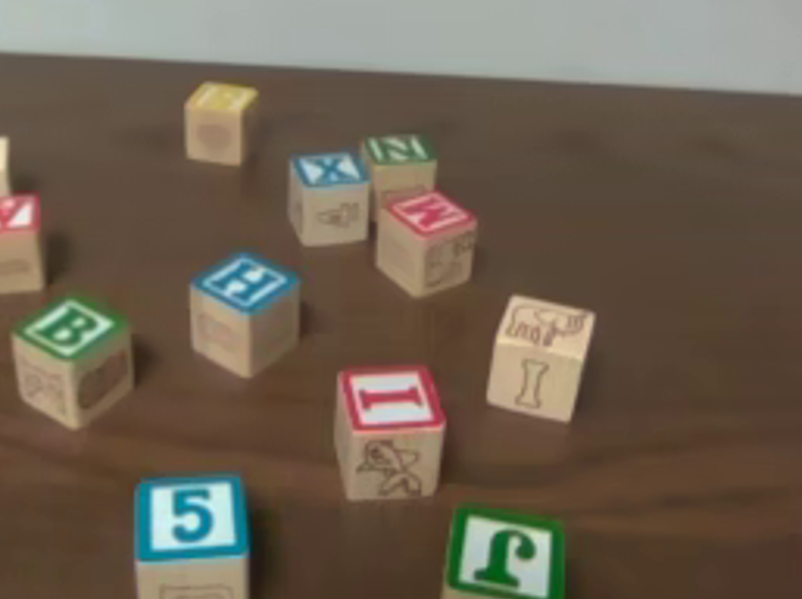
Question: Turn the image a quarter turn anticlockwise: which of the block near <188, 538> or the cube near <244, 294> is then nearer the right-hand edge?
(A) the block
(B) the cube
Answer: (A)

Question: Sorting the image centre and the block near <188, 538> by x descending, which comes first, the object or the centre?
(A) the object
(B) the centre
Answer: (B)

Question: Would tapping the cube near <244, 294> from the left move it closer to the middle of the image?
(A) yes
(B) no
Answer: (A)

